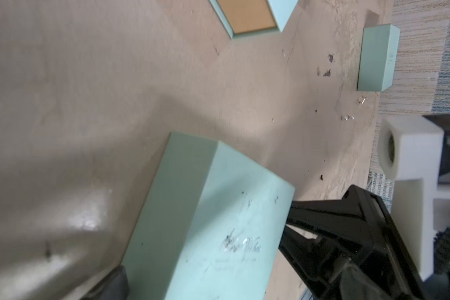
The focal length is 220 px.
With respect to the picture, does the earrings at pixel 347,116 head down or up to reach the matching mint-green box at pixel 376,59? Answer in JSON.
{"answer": "up"}

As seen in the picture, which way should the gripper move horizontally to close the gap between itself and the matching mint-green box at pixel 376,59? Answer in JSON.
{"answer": "right"}

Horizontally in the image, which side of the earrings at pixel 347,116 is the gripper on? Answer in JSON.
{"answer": "left"}

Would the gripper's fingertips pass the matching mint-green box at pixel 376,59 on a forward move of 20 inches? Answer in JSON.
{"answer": true}

